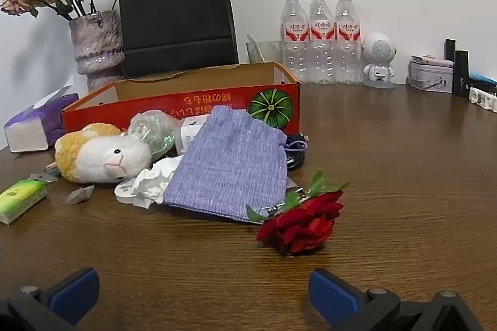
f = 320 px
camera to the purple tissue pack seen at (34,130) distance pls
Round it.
49 centimeters or so.
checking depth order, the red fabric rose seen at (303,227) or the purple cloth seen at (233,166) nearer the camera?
The red fabric rose.
